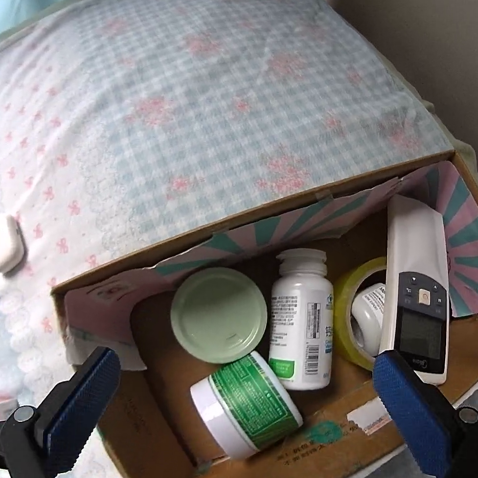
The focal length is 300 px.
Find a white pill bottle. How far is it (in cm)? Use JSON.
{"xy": [302, 318], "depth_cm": 21.3}
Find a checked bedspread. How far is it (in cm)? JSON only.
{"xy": [160, 113], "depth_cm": 28.2}
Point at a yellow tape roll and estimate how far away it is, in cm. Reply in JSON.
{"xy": [346, 302], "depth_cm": 22.5}
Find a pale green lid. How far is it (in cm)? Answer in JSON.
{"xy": [218, 313], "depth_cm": 21.4}
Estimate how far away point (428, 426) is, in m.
0.07
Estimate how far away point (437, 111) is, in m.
0.47
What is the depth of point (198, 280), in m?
0.21
